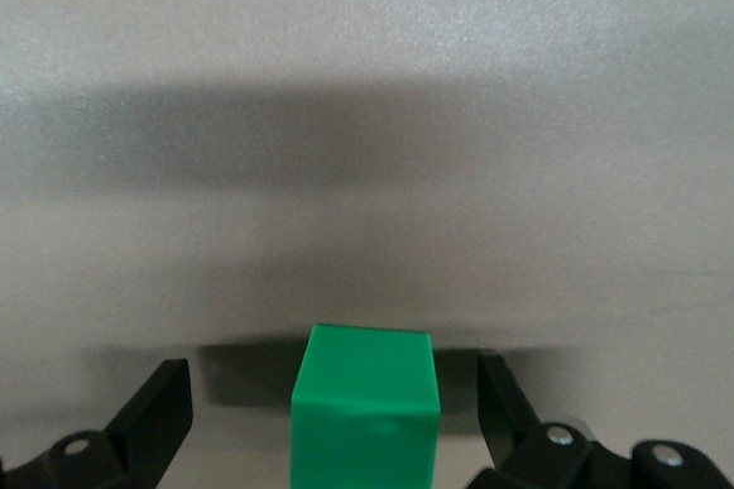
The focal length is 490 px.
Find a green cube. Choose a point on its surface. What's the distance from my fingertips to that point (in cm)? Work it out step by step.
Where the fingertips would meet: at (334, 365), depth ≈ 16.4 cm
Green cube: at (365, 399), depth ≈ 11.4 cm
Forward = object depth - fingertip depth = 11.4 - 16.4 = -5.0 cm
Right of the fingertips ≈ 1.0 cm
Down from the fingertips ≈ -1.0 cm
Straight-line distance = √(forward² + right² + down²) = √((-5.0)² + 1.0² + (-1.0)²) = 5.2 cm
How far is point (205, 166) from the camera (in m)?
0.134
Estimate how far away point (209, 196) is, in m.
0.135
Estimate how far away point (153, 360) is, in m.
0.148
